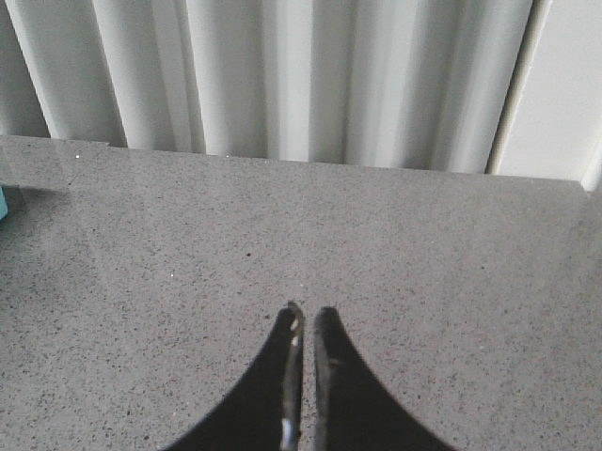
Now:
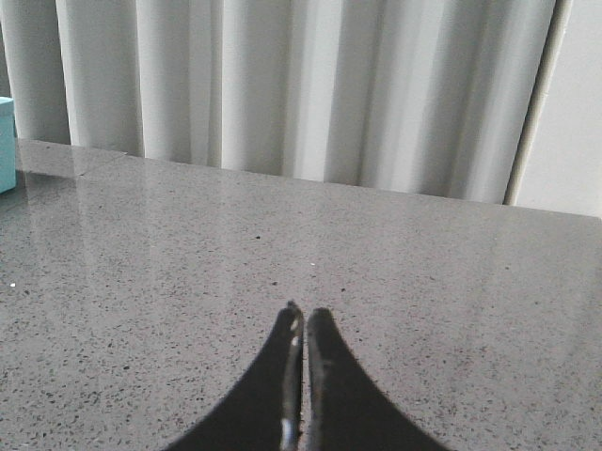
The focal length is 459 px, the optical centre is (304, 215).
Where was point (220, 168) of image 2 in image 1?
[205, 154]
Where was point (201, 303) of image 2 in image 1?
[203, 350]
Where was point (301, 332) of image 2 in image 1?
on the gripper
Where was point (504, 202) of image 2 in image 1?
[486, 171]
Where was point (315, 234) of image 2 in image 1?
[303, 242]
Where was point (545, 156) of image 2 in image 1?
[527, 126]
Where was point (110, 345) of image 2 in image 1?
[129, 411]
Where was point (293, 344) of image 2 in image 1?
on the gripper
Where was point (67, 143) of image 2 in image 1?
[46, 135]
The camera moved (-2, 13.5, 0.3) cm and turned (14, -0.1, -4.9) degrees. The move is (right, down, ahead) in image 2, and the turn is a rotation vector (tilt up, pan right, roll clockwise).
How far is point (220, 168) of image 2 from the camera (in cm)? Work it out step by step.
In image 1: (205, 154)
Lens distortion: small
Corrected for the turn = (205, 154) rotated by (-14, 0.1, 4.9) degrees = (207, 258)
Shift in y = 258 - 168 = 90 px
Pixels from centre = 258 - 215 = 43 px
Depth = (focal length × move down - pixels from centre × move ahead) / shift = (459 × 13.5 - 43 × 0.3) / 90 = (6196.5 - 12.9) / 90 = 6183.6 / 90 = 68.7 cm
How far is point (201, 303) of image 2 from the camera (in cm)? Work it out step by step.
In image 1: (203, 350)
Lens distortion: small
Corrected for the turn = (203, 350) rotated by (-14, 0.1, 4.9) degrees = (175, 473)
Shift in y = 473 - 303 = 170 px
Pixels from centre = 473 - 215 = 258 px
Depth = (focal length × move down - pixels from centre × move ahead) / shift = (459 × 13.5 - 258 × 0.3) / 170 = (6196.5 - 77.4) / 170 = 6119.1 / 170 = 36.0 cm
